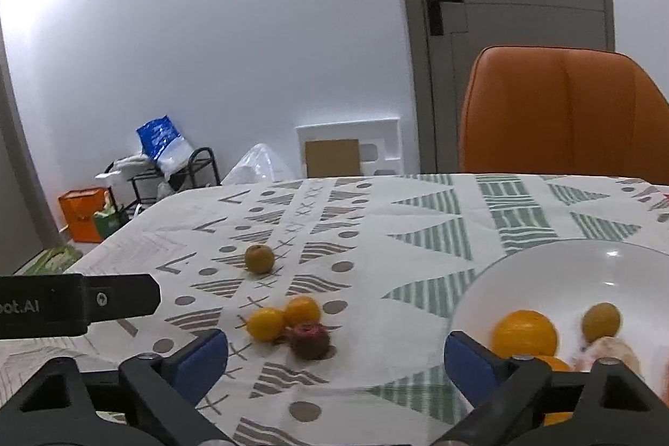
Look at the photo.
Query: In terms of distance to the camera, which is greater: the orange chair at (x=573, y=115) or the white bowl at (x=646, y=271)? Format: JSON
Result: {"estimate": "orange chair"}
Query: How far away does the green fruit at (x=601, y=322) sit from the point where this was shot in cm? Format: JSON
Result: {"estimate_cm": 19.7}
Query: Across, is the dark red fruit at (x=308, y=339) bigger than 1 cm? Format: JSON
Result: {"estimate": true}
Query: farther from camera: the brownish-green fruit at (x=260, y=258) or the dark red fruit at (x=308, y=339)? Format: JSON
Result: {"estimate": "brownish-green fruit"}
